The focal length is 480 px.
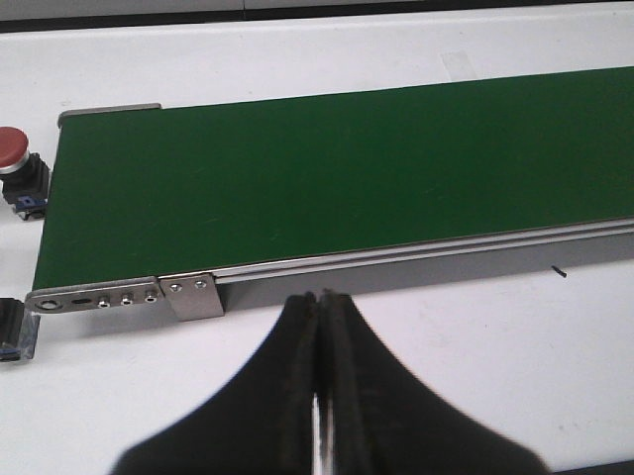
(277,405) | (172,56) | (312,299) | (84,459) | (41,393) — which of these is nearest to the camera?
(277,405)

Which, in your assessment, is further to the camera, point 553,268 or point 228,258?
point 553,268

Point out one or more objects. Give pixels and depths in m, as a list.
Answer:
- belt [327,178]: 0.358 m
- red button [15,157]: 0.356 m

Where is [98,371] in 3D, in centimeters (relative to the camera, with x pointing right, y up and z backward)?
(-15.5, -11.1, -34.7)

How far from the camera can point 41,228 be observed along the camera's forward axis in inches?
15.96

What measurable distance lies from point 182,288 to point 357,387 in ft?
0.87

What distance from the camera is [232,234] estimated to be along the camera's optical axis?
33.0 cm

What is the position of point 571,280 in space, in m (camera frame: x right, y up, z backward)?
(0.206, -0.053, -0.399)

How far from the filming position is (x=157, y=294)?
0.32 m

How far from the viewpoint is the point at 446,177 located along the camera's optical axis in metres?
0.36

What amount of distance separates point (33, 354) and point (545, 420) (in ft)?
1.19

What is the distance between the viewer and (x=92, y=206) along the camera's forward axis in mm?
338

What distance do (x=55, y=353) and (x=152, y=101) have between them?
25.9 cm

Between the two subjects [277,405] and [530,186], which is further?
[530,186]

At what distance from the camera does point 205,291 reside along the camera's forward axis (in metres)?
0.33

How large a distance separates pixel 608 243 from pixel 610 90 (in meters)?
0.13

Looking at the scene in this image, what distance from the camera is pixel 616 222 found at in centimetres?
34.9

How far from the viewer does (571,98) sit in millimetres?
413
